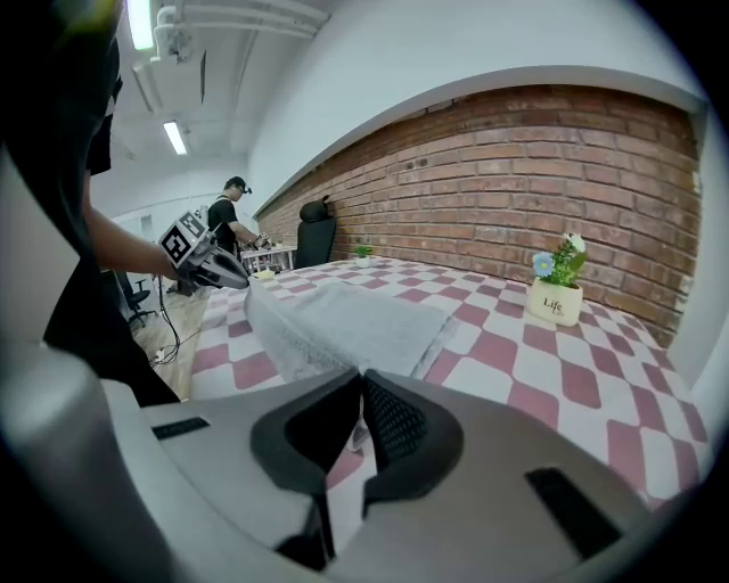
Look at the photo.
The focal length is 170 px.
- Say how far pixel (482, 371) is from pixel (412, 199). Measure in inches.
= 29.2
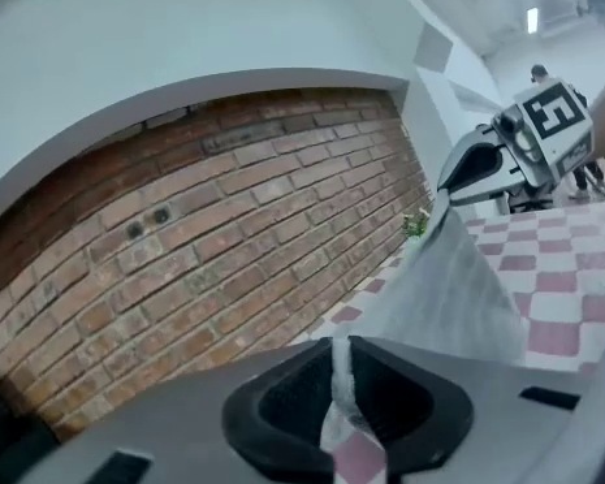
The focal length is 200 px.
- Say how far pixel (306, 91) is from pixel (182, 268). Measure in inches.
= 27.0
